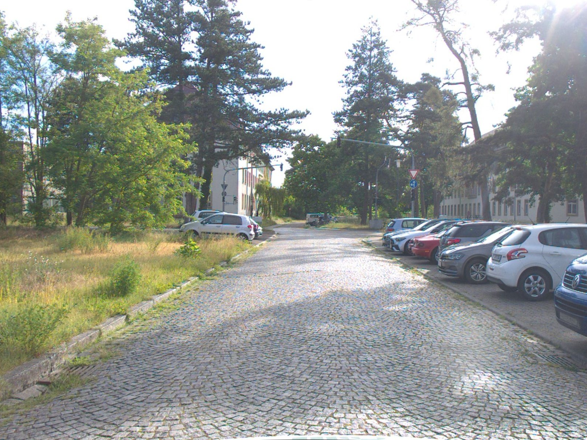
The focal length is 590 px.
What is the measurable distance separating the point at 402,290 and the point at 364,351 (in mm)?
6091

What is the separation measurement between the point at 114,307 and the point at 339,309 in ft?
11.6

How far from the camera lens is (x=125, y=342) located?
25.1ft

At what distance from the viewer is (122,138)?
27.9 meters

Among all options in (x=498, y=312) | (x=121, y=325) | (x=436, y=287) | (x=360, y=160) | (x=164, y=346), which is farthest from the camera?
(x=360, y=160)

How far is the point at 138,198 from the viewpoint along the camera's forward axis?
2622 cm

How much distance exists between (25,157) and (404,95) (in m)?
47.9

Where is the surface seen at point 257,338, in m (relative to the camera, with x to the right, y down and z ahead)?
(-0.45, 1.43, 7.48)

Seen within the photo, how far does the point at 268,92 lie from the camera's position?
50.3 m

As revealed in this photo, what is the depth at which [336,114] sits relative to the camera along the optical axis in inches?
2910

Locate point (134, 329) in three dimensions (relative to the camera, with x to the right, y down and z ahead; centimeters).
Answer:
(-227, 150, 857)

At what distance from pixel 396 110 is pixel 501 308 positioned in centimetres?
6684

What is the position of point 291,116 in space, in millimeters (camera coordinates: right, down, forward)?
(-200, -8260, 49490)

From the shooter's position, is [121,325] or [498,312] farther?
[498,312]

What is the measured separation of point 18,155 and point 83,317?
76.3 feet

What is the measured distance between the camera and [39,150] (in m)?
28.8

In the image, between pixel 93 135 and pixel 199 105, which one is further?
pixel 199 105

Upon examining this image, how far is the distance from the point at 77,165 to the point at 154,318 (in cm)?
2196

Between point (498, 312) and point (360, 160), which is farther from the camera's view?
point (360, 160)

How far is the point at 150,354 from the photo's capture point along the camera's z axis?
6936mm

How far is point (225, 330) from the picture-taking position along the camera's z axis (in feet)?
26.6

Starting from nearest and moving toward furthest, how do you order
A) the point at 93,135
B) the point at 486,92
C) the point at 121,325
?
1. the point at 121,325
2. the point at 93,135
3. the point at 486,92

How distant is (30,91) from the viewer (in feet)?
100
